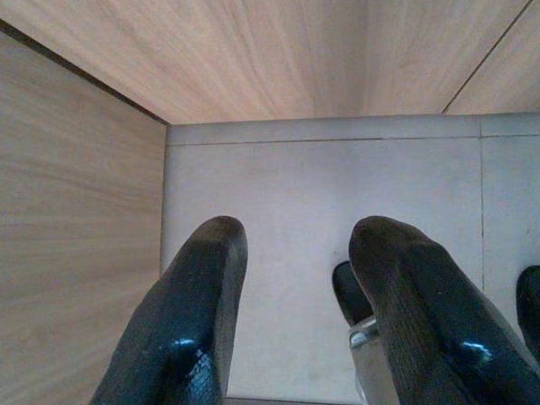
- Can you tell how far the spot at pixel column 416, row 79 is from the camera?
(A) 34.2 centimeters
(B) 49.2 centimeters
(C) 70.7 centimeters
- (B)
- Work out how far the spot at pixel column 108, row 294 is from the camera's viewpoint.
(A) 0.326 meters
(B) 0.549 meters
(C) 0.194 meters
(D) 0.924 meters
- (B)
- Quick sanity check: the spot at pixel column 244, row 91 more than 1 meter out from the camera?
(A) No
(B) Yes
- (A)
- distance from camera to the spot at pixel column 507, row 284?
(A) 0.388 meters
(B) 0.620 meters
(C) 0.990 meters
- (B)
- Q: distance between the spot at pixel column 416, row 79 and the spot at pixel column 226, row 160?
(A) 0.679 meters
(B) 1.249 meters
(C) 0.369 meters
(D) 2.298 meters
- (C)
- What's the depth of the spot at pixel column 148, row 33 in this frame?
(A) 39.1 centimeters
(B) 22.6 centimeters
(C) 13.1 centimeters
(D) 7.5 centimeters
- (A)
